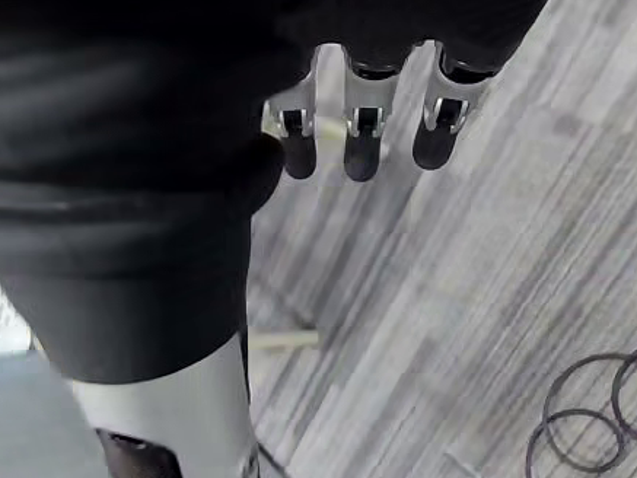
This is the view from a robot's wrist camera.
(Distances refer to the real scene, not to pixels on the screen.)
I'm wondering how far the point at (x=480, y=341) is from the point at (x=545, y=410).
It's about 121 mm.

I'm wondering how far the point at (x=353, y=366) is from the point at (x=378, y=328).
It's about 88 mm.

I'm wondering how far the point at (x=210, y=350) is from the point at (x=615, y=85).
It's about 668 mm.

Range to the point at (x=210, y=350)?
Estimated at 68 mm.

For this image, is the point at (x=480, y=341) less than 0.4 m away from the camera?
Nope.

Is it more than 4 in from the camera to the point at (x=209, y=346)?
Nope.

